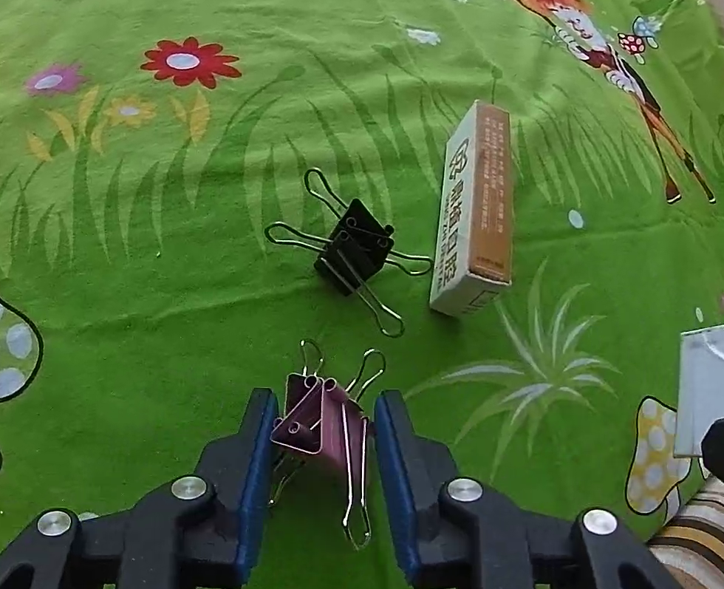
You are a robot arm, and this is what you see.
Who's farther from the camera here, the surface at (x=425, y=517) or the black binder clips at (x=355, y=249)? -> The black binder clips at (x=355, y=249).
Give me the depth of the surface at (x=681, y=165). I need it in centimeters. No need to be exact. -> 29cm.
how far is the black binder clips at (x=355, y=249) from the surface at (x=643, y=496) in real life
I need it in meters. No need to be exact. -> 0.18m.
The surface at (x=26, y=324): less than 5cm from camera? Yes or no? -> No.
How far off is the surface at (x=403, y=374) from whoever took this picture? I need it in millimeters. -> 146mm.
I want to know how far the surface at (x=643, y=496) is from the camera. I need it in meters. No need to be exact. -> 0.17m.
